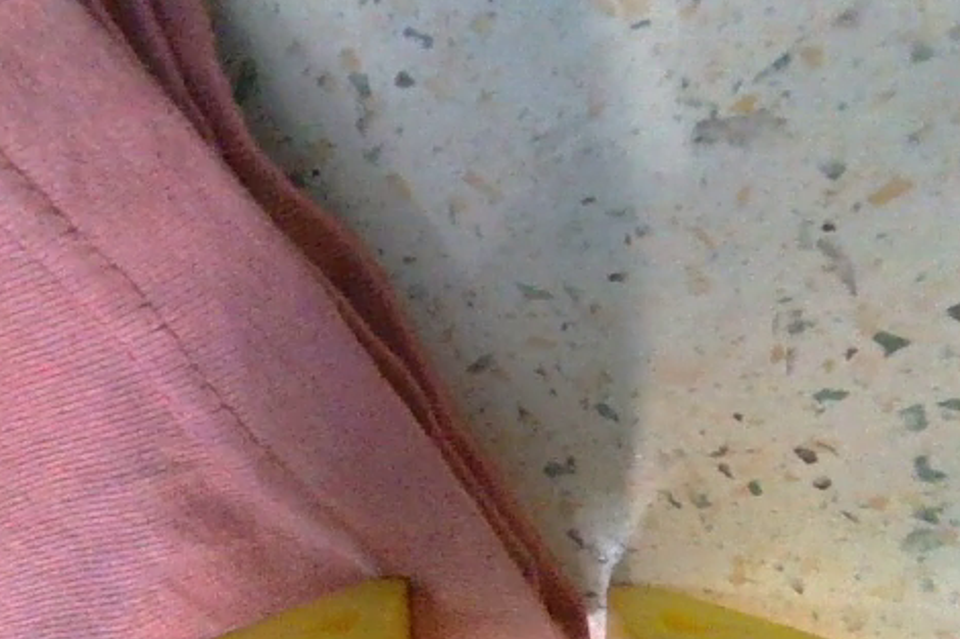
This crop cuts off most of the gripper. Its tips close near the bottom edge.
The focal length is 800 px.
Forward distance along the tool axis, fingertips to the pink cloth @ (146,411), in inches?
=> 0.2
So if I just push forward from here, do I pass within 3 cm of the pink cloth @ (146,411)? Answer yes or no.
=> No
